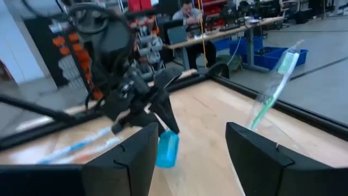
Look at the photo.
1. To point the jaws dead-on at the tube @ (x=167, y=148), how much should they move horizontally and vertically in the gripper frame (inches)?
left 1, then down 5
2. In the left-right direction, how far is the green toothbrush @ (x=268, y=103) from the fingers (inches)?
right 5
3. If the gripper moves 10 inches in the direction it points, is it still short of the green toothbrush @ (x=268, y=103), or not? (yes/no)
no
